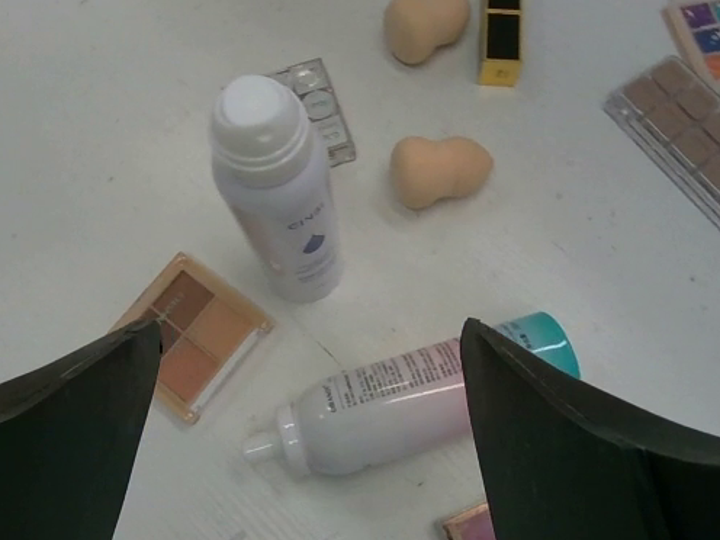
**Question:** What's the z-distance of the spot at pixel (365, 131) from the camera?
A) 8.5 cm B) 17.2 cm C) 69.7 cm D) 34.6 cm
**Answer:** D) 34.6 cm

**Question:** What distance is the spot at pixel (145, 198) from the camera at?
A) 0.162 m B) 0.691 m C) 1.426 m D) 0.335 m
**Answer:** D) 0.335 m

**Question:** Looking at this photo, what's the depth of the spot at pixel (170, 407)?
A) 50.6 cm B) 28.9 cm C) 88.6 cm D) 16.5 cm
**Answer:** B) 28.9 cm

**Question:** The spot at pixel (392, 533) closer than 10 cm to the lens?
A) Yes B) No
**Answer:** B) No

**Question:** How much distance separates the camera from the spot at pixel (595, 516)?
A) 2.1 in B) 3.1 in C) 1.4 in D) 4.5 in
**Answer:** B) 3.1 in

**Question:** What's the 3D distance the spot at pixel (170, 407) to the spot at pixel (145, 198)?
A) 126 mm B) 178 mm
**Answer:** A) 126 mm

